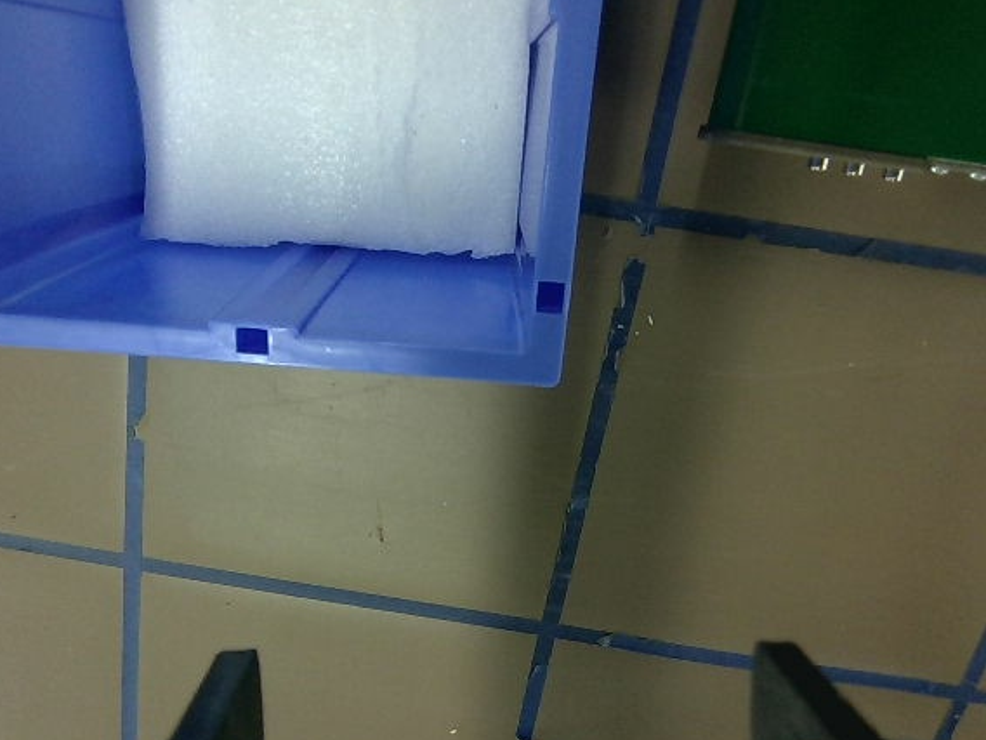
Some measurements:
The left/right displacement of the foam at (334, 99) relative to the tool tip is 5.6 cm left.
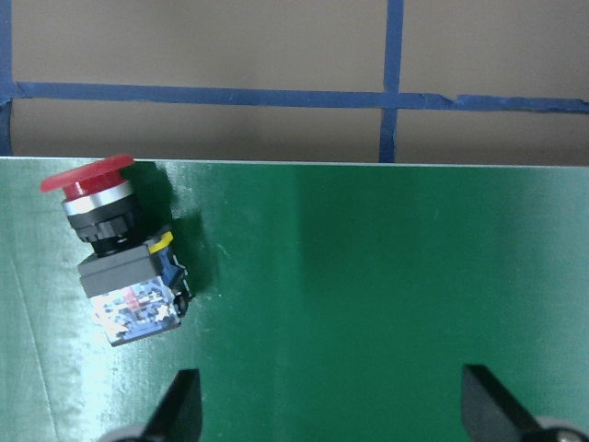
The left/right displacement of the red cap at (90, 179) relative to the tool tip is 10.0 cm left.
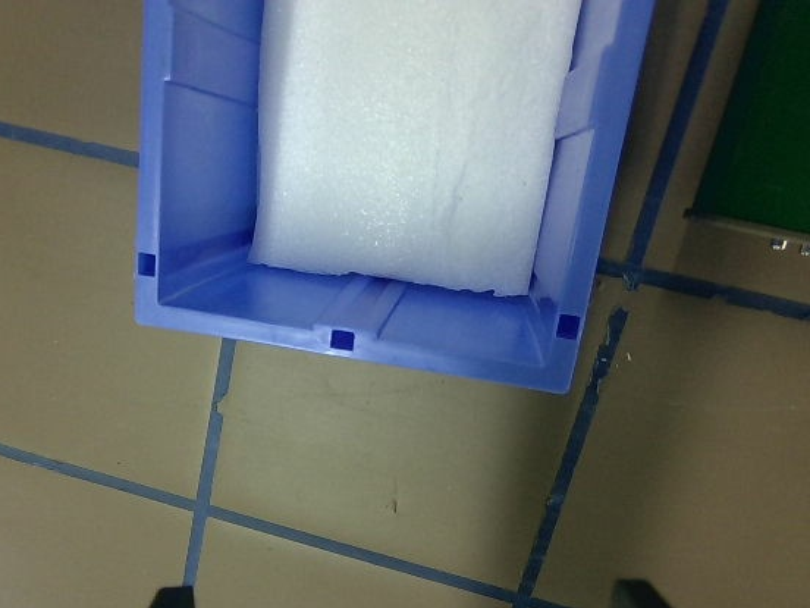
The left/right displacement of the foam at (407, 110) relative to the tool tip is 2.2 cm right.
